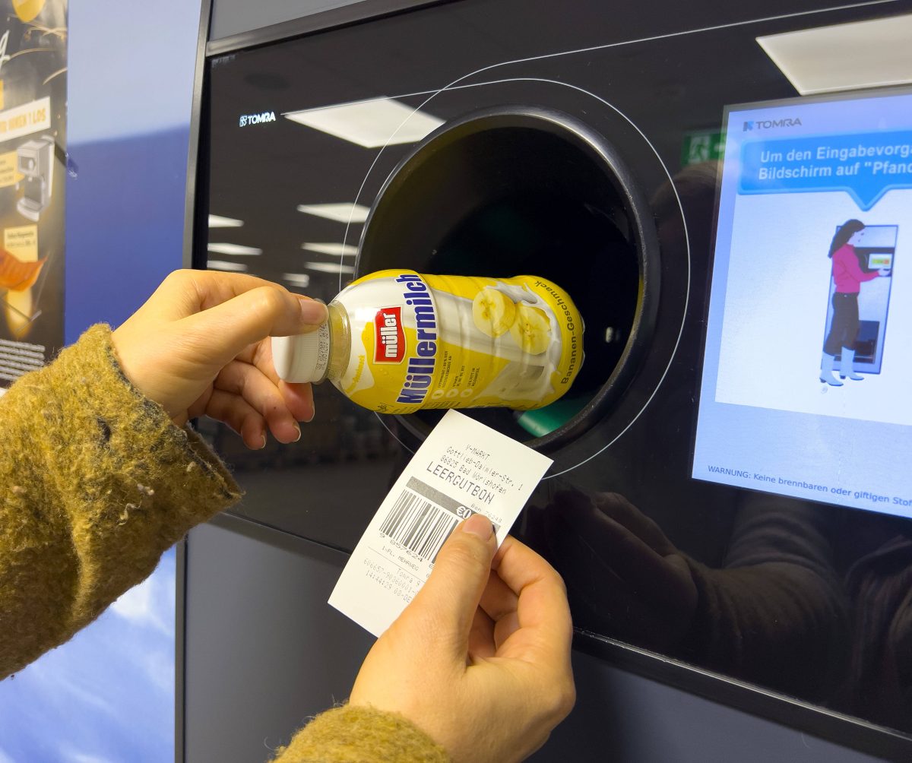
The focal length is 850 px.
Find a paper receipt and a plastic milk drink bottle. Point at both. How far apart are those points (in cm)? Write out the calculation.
Paper receipt: at (433, 514), depth: about 41.9 cm
Plastic milk drink bottle: at (442, 343), depth: about 40.8 cm
Difference across the image: about 8.4 cm
Depth difference = 41.9 - 40.8 = 1.1 cm
Straight-line distance = sqrt(difference across the image^2 + depth difference^2) = sqrt(8.4^2 + 1.1^2) = 8.5 cm
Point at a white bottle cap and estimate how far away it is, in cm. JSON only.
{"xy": [302, 356], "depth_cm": 38.7}
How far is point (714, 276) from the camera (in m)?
0.382
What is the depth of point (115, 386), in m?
0.388
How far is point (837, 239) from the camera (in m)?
0.356
